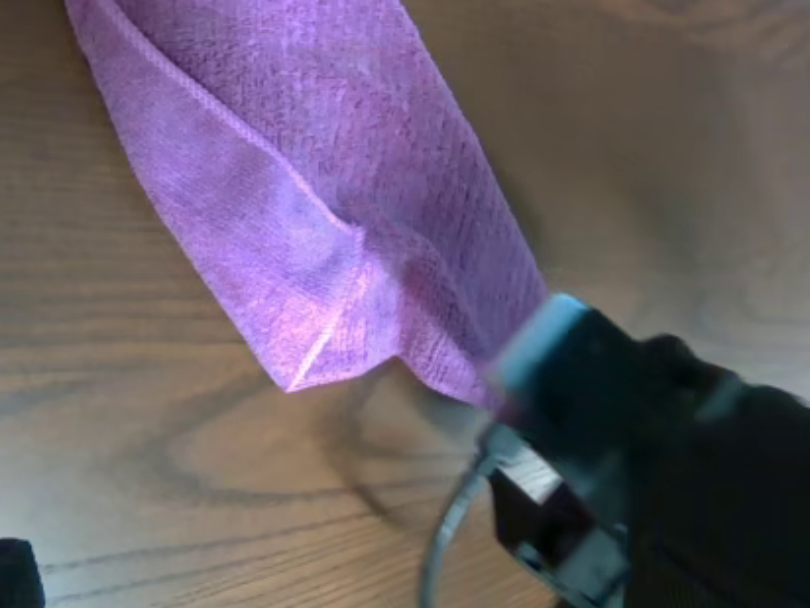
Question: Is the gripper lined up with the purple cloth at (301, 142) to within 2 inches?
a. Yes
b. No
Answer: a.

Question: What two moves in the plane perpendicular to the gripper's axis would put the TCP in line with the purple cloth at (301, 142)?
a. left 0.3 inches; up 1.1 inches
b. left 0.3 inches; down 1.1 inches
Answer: a.

